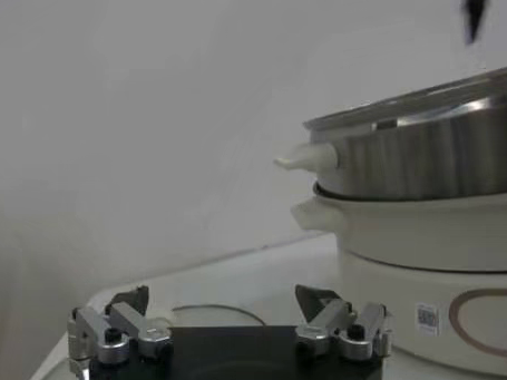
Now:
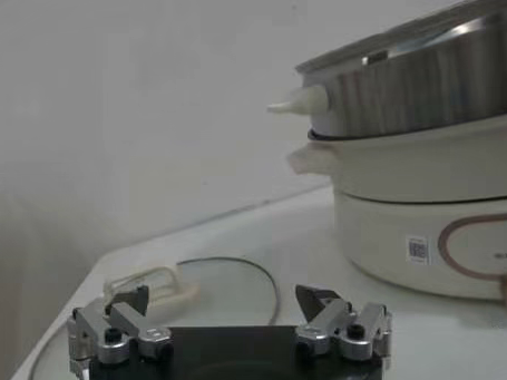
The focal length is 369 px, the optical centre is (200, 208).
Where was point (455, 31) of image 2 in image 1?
[464, 107]
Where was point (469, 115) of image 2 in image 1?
[480, 188]
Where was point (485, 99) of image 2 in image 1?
[493, 175]
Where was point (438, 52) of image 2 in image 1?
[447, 126]
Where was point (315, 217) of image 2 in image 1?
[315, 267]
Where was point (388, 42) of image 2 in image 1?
[399, 111]
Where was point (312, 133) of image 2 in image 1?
[318, 187]
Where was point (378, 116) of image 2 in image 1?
[387, 181]
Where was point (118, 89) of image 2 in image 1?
[122, 129]
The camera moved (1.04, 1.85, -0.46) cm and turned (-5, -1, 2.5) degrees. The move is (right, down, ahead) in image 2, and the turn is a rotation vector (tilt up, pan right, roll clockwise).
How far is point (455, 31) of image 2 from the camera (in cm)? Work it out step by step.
Same point in image 1: (464, 107)
Lens distortion: small
Corrected for the turn = (464, 107) rotated by (5, 1, -2.5) degrees = (476, 58)
Shift in y = 58 - 31 = 27 px
Pixels from centre = 58 - 208 = -150 px
Depth = (focal length * move down - pixels from centre * move ahead) / shift = (369 * 1.85 - (-150) * (-0.46)) / 27 = (682.65 - 69) / 27 = 613.65 / 27 = 22.7 cm
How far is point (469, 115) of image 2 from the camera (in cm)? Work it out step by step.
Same point in image 1: (480, 188)
Lens distortion: small
Corrected for the turn = (480, 188) rotated by (5, 1, -2.5) degrees = (491, 142)
Shift in y = 142 - 115 = 27 px
Pixels from centre = 142 - 208 = -66 px
Depth = (focal length * move down - pixels from centre * move ahead) / shift = (369 * 1.85 - (-66) * (-0.46)) / 27 = (682.65 - 30.36) / 27 = 652.29 / 27 = 24.2 cm
